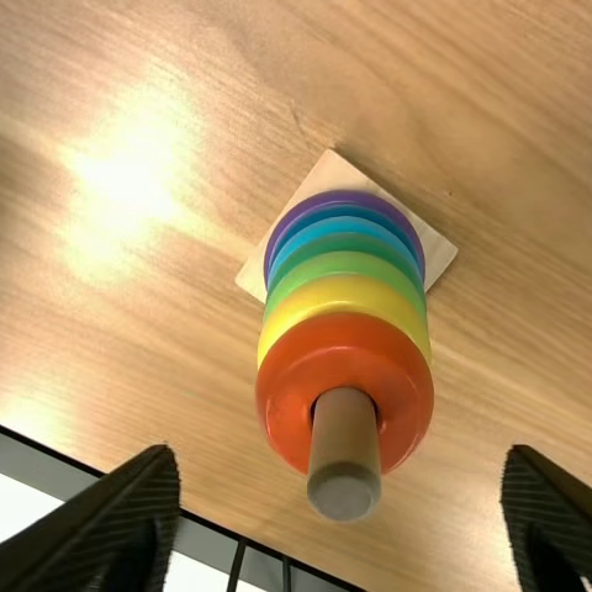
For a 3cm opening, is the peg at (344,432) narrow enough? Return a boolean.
True
